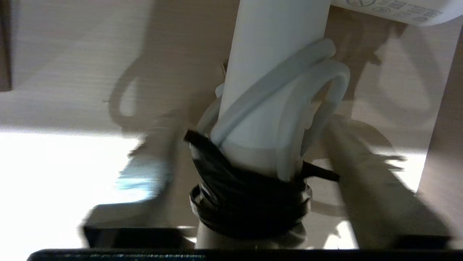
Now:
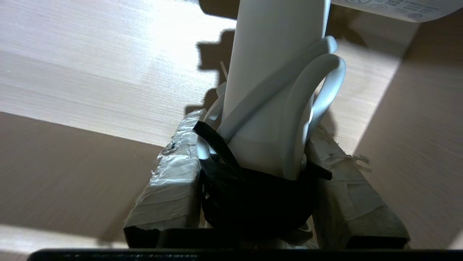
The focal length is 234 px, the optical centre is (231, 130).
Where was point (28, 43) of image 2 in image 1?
out of view
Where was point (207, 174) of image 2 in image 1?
on the gripper
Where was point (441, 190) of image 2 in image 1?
out of view
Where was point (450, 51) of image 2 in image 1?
out of view
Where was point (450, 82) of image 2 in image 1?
out of view
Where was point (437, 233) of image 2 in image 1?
out of view
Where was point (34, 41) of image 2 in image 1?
out of view
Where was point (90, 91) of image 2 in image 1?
out of view
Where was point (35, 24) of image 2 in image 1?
out of view
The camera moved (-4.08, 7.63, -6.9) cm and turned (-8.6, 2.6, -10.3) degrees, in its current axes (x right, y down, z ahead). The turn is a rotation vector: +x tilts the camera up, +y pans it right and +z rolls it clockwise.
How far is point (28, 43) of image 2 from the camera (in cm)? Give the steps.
In image 1: out of view, so can't triangulate
Depth by eye ≈ 18.8 cm
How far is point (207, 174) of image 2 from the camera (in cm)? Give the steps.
In image 1: it moves with the camera, so can't triangulate
Depth by eye ≈ 8.5 cm
